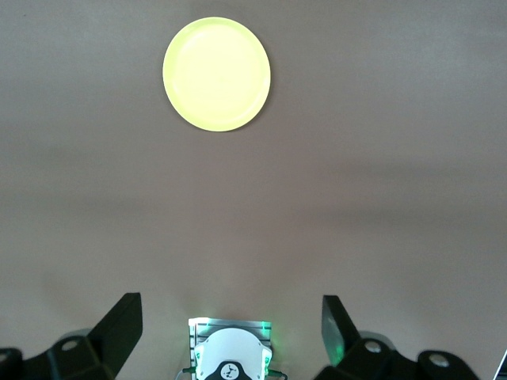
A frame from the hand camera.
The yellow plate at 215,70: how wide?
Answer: 7.3 inches
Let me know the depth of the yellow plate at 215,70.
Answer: 21.1 inches
